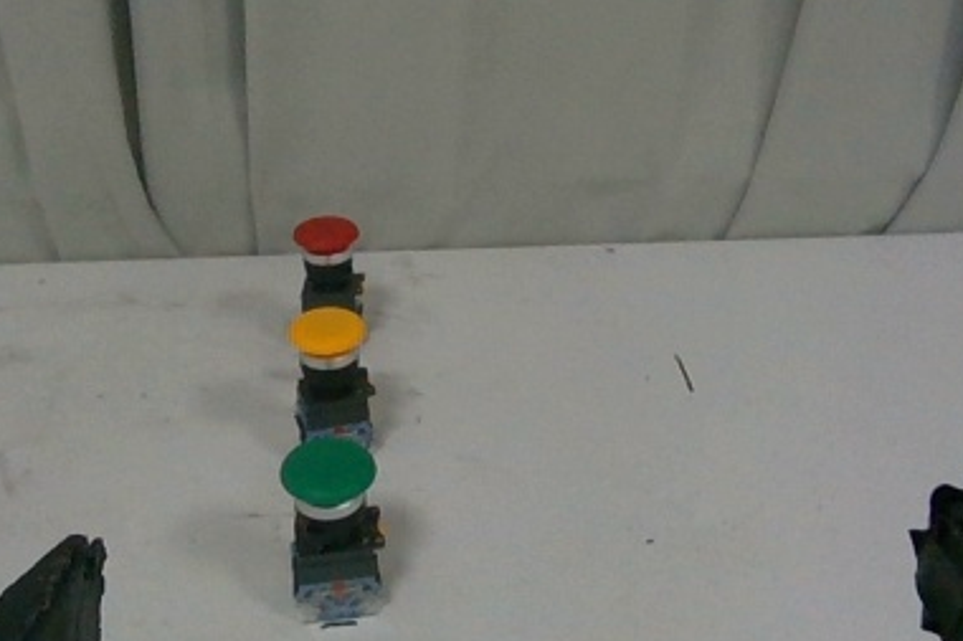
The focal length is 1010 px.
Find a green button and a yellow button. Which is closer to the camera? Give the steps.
Green button: pixel (330, 472), depth ≈ 39.3 cm
Yellow button: pixel (325, 333), depth ≈ 48.3 cm
Comparison: 39.3 < 48.3
Closer: green button
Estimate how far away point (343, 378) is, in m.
0.489
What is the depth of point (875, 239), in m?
0.706
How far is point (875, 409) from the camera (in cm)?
54.5
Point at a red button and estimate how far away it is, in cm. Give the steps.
Pixel: (325, 236)
Edges: (295, 235), (358, 235)
Span in the image = 358 - 295 = 63 px
Actual span ≈ 3.6 cm
Depth = focal length × actual span / span in the image = 1010 × 3.6 / 63 = 57.7 cm
